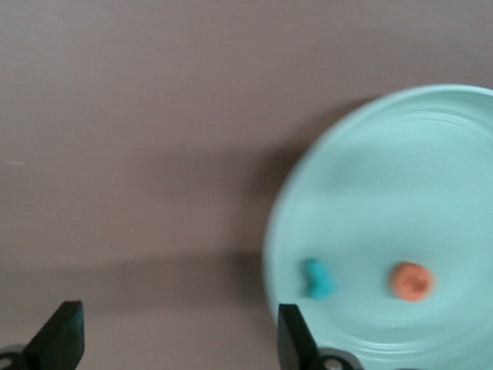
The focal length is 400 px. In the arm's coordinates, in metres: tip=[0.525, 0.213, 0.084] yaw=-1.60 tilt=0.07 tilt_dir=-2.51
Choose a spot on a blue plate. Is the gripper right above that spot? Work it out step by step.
Blue plate: pixel (421, 179)
Where the gripper would land: (184, 242)
Gap right in the picture ~ 0.150 m
Gap up in the picture ~ 0.039 m
Picture right, in the arm's axes = (cos(yaw), sin(yaw)) = (cos(-1.60), sin(-1.60)) = (-0.029, -1.000)
Picture up, in the arm's axes = (-sin(yaw), cos(yaw)) = (1.000, -0.029)
Move = gap right * picture right + gap up * picture up = 0.150 * (-0.029, -1.000) + 0.039 * (1.000, -0.029) = (0.035, -0.151) m
Target = tip + move = (0.525, 0.213) + (0.035, -0.151) = (0.560, 0.062) m
Length of the move = sqrt(0.035**2 + (-0.151)**2) = 0.155 m
Lined up (within 0.02 m)? 0.155 >= 0.02, so no
